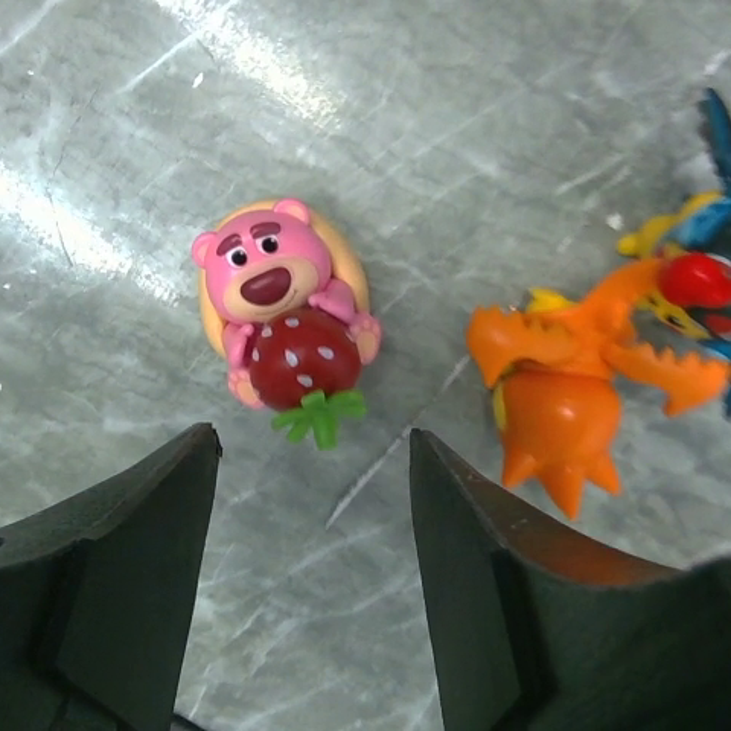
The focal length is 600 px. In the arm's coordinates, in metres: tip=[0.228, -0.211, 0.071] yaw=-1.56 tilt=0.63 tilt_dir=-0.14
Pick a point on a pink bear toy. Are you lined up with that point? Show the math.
Pink bear toy: at (285, 312)
Spot straight below the gripper: (311, 431)
Gap right in the image ≈ -0.006 m
Gap up in the image ≈ 0.028 m
Image right, in the arm's axes = (cos(yaw), sin(yaw)) = (cos(-1.56), sin(-1.56)) = (0.011, -1.000)
Image up, in the arm's axes = (-sin(yaw), cos(yaw)) = (1.000, 0.011)
Move = gap right × image right + gap up × image up = -0.006 × (0.011, -1.000) + 0.028 × (1.000, 0.011) = (0.028, 0.006) m
Target = tip + move = (0.228, -0.211) + (0.028, 0.006) = (0.256, -0.205) m
Length of the move = √(0.028² + 0.006²) = 0.029 m
Lined up (within 0.02 m)? 0.029 ≥ 0.02, so no
